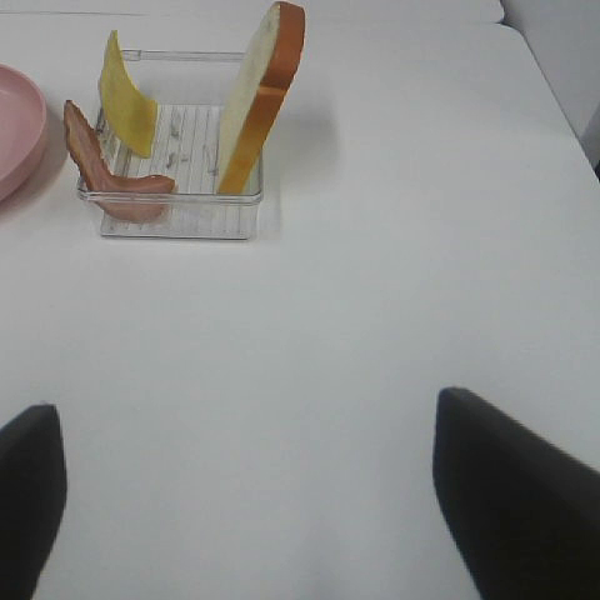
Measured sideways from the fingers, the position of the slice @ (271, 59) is 2.8 cm to the right.
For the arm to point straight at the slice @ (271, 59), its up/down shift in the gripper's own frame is 5.9 cm up.
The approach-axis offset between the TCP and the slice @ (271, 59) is 34.2 cm.
